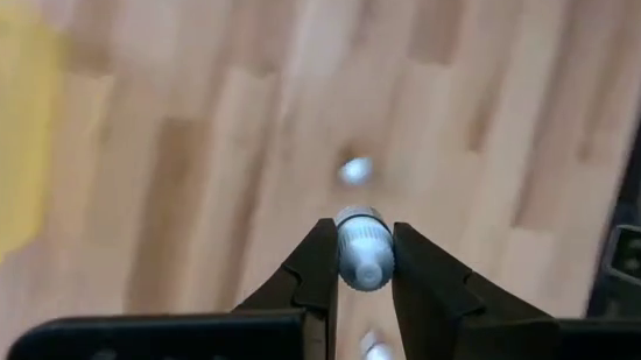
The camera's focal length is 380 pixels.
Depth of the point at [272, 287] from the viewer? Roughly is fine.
Approx. 7 centimeters
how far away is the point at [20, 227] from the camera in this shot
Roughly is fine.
Approx. 30 centimeters
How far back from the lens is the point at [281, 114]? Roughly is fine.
Approx. 31 centimeters
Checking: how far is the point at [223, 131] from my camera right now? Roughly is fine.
Approx. 31 centimeters
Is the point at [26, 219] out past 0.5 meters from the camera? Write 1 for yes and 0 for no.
0
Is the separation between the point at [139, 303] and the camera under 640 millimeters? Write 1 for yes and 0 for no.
1
